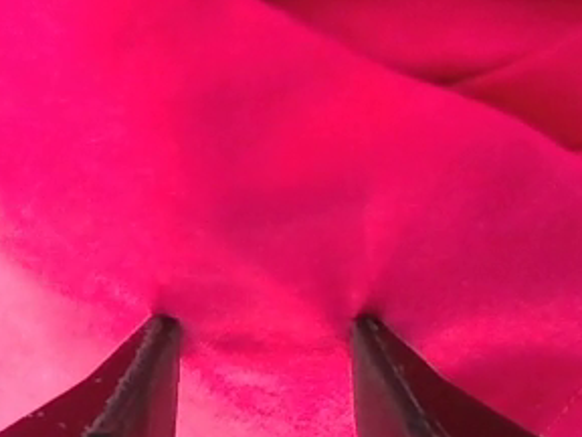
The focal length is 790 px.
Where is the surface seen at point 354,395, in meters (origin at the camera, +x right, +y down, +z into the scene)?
(0.012, 0.032, 0.144)

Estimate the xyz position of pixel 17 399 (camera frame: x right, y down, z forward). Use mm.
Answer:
(-56, 37, 160)

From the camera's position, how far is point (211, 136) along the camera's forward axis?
0.423ft

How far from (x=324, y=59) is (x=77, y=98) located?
4.0 centimetres

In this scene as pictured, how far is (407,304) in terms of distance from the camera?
138 millimetres

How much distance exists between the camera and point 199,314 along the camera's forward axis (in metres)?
0.144

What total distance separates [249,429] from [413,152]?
2.57 inches

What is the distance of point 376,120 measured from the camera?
0.412 ft

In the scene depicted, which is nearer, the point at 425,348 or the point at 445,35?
the point at 445,35

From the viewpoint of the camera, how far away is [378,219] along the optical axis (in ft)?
0.431

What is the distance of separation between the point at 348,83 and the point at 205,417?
0.072 m

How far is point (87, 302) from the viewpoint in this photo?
14.5cm

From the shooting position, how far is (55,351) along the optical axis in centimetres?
15.2

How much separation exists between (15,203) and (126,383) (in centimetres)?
4.7

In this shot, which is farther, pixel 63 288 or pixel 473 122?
pixel 63 288

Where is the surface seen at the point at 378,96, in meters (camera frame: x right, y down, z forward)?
(0.014, -0.019, 0.124)

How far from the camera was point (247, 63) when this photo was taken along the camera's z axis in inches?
4.90

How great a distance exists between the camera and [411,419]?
3.69 inches

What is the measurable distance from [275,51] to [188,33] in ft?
0.045
